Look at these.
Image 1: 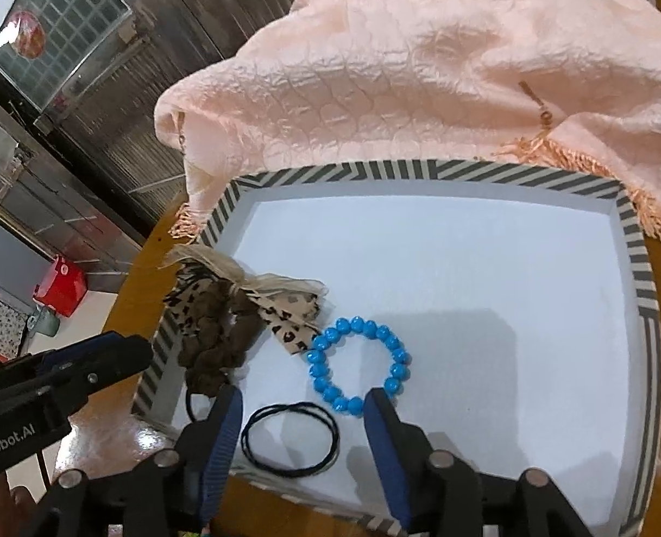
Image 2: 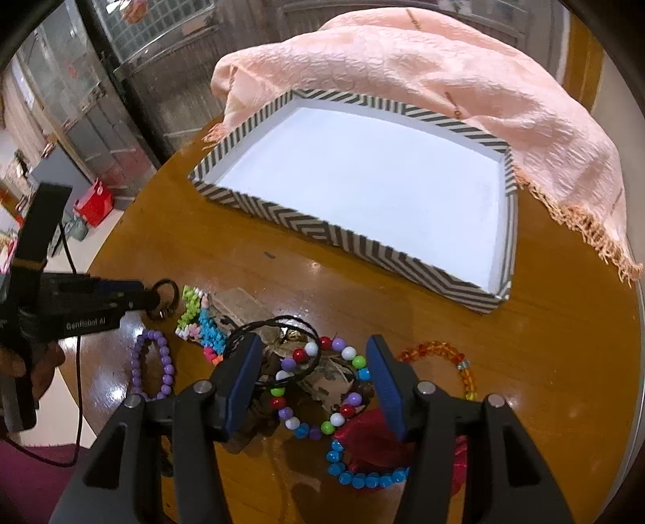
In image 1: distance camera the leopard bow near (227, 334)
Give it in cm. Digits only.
22.5

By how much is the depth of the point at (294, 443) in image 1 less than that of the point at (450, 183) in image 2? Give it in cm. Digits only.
4.2

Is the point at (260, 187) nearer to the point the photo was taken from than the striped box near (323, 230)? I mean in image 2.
No.

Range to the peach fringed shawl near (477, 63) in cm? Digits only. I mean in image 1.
23.4

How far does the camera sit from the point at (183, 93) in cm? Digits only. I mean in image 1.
32.8

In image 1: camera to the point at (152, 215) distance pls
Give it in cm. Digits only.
124.2

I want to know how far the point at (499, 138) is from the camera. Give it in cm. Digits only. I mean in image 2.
20.4

